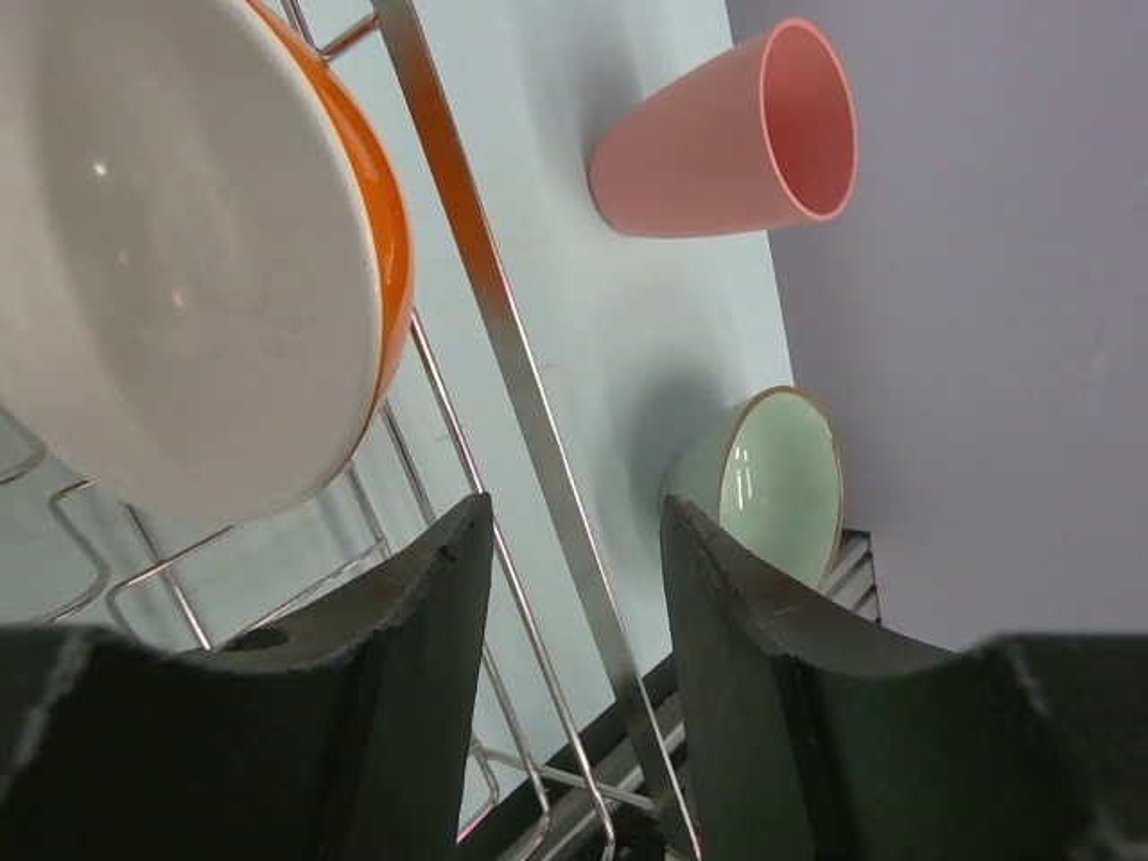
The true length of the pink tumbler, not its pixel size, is 119 millimeters.
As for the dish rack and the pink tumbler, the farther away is the dish rack.
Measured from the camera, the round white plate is 128 millimeters away.
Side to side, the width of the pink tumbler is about 72 millimeters.
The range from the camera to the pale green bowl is 391 millimeters.
